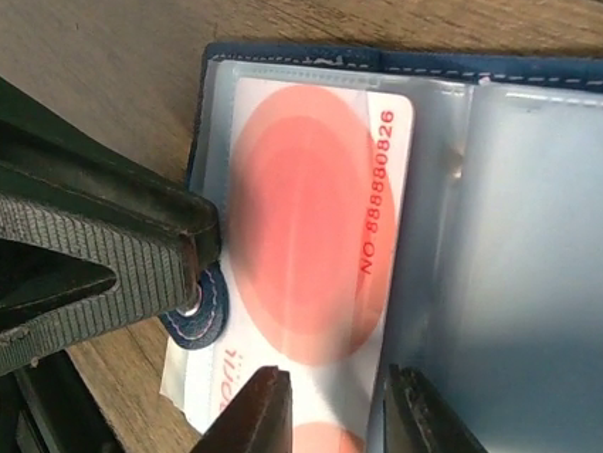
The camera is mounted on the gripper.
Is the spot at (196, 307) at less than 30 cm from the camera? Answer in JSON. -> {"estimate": true}
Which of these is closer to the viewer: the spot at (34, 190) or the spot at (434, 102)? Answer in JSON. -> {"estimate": "spot at (434, 102)"}
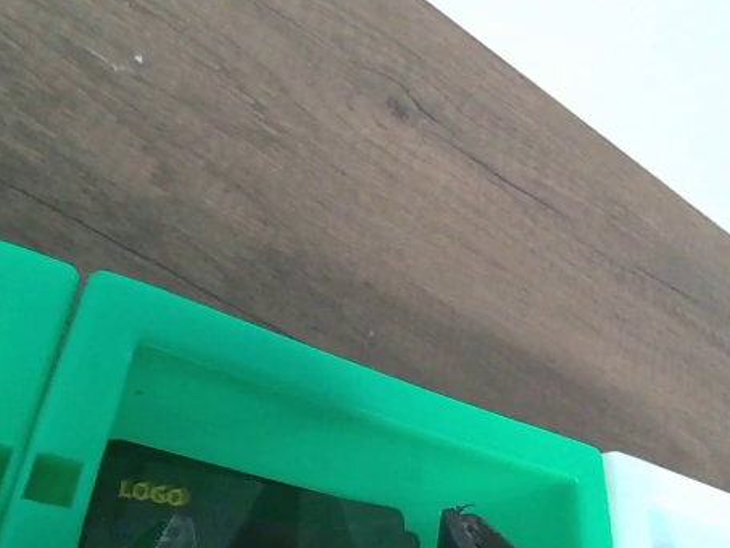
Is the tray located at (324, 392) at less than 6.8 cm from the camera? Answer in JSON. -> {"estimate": false}
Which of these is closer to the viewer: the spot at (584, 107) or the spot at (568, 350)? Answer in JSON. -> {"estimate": "spot at (568, 350)"}
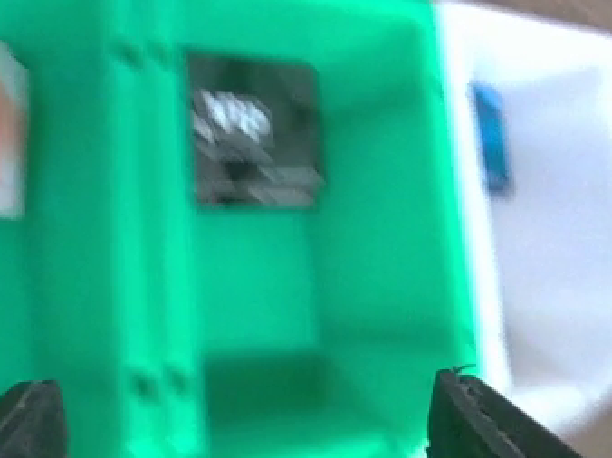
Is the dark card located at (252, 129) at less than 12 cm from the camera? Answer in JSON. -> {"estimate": false}
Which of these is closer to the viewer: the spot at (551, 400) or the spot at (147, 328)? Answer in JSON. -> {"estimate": "spot at (147, 328)"}
